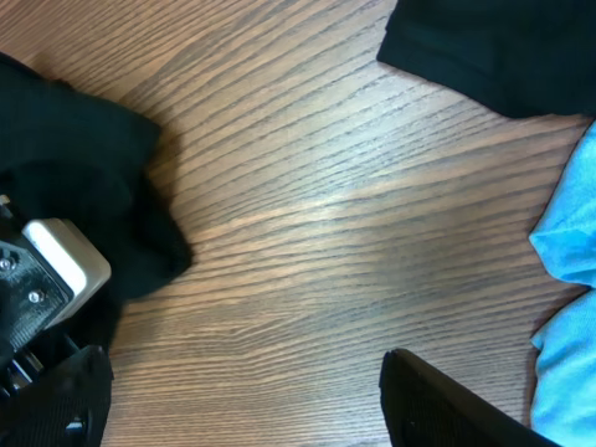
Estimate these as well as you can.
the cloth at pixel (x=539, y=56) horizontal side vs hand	Right.
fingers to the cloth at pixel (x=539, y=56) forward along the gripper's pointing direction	12.5 centimetres.
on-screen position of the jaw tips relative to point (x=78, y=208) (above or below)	Below.
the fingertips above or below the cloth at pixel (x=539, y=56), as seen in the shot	Below.
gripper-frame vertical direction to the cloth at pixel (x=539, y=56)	Up.
